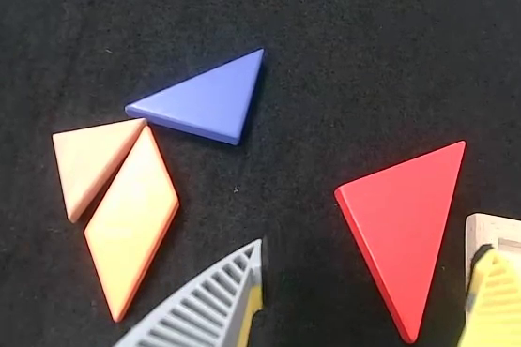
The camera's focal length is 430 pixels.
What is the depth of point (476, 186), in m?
0.203
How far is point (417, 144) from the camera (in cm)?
20.5
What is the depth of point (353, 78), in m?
0.212
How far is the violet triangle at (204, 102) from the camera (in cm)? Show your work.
Real span ≈ 3.3 cm
Endpoints: (193, 76), (220, 141)
Span in pixels = sqrt((220 - 193)^2 + (141 - 76)^2) = 70 px
Depth = focal length * real span / span in pixels = 430 * 3.3 / 70 = 20.3 cm
